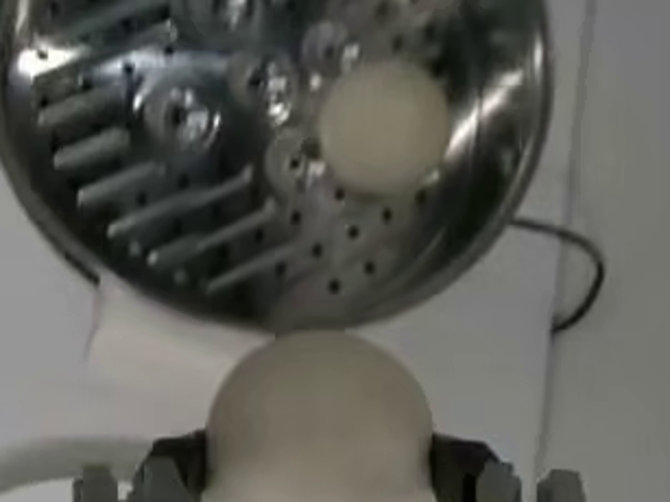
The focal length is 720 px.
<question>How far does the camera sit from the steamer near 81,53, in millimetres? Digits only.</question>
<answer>383</answer>
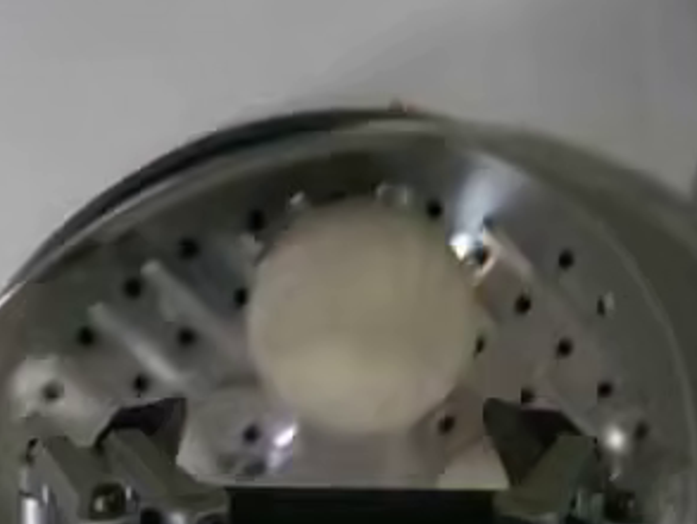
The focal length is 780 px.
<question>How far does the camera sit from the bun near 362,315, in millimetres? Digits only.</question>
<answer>234</answer>
